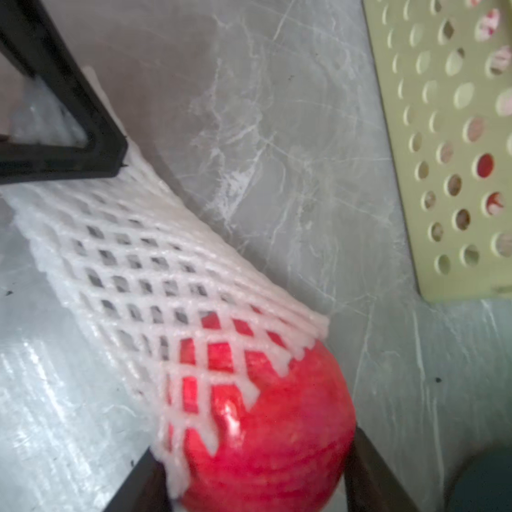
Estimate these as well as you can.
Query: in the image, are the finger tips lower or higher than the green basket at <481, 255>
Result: lower
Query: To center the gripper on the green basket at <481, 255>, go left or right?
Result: right
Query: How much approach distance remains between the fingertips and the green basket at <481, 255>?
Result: 0.05 metres
